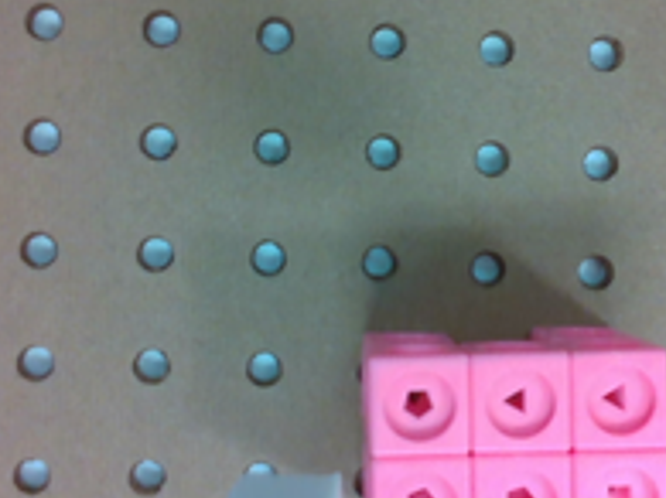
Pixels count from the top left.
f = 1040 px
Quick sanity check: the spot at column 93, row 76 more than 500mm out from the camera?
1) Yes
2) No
2
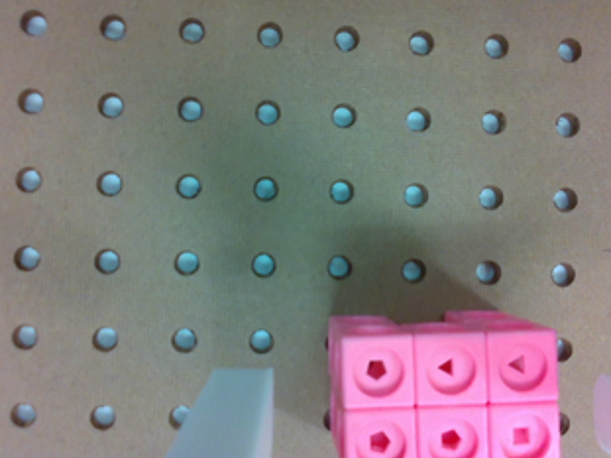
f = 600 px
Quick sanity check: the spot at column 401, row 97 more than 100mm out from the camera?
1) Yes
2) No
1
